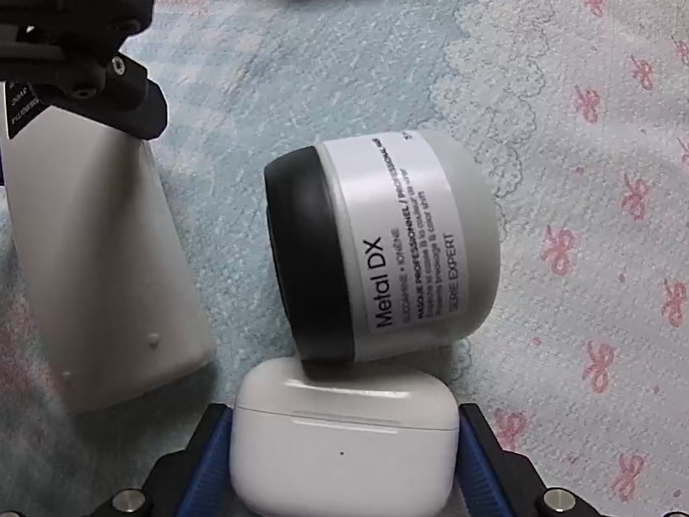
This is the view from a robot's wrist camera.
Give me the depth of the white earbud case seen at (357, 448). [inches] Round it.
Roughly 4 inches from the viewpoint.
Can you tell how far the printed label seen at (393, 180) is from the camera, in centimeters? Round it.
Roughly 9 centimeters from the viewpoint.
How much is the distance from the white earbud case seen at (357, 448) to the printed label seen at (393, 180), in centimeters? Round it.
Roughly 6 centimeters in a straight line.
